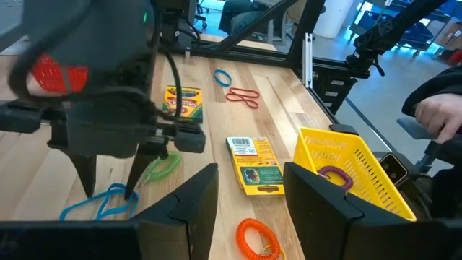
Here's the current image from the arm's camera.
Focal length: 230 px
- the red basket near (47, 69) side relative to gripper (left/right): Left.
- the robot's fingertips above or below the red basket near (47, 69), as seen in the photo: Below.
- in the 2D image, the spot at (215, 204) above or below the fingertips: Below.
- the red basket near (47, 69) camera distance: 36.4 cm.
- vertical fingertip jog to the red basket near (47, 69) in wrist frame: Up 2.4 cm.
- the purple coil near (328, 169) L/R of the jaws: Right.
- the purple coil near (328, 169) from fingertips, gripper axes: Right 14.3 cm; down 12.9 cm; forward 23.7 cm.
